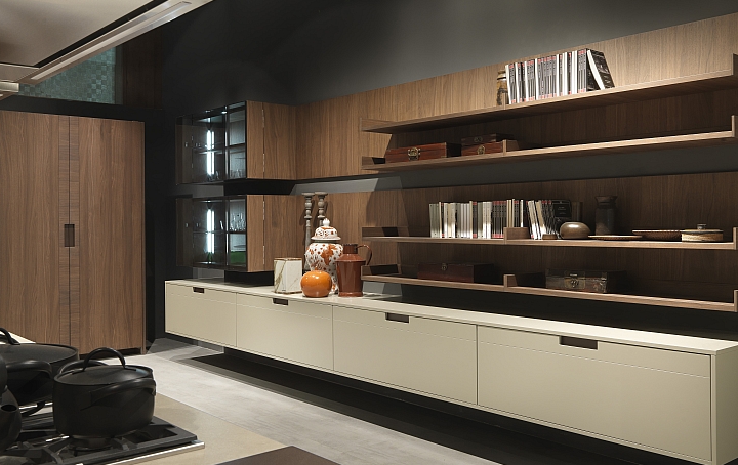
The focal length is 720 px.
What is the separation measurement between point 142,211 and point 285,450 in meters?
5.39

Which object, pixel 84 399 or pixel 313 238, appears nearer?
pixel 84 399

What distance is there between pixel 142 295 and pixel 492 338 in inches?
155

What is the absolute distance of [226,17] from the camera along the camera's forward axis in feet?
20.8

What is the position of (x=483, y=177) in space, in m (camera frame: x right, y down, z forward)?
(0.66, -0.32, 4.19)

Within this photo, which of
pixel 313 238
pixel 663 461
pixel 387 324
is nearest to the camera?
pixel 663 461

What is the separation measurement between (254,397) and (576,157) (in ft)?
8.51

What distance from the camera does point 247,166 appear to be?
530cm

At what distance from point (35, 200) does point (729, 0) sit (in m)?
5.06

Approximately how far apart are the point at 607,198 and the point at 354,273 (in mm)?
1774

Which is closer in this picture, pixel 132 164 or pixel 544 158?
pixel 544 158

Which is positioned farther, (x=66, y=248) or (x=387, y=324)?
(x=66, y=248)

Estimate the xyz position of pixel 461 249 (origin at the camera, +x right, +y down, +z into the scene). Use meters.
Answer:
(0.56, 0.10, 4.37)

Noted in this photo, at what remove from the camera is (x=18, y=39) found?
4.80 feet

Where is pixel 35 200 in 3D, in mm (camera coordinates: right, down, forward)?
(-2692, -261, 5797)

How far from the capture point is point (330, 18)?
5220 mm

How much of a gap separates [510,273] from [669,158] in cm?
105

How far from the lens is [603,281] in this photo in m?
3.34

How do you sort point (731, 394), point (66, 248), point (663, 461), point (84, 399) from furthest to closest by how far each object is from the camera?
1. point (66, 248)
2. point (663, 461)
3. point (731, 394)
4. point (84, 399)

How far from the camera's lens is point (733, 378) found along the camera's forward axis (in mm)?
2802

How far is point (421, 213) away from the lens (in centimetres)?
450

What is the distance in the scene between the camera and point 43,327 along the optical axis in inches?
232

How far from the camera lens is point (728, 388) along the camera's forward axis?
2.77 m
